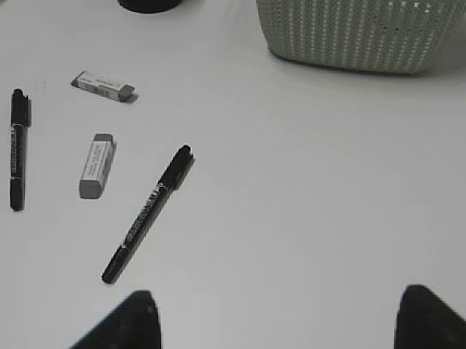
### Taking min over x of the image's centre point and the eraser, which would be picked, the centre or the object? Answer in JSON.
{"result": "the object"}

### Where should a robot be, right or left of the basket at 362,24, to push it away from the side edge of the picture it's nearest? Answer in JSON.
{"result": "right"}

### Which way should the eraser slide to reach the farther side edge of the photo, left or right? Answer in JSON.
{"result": "right"}

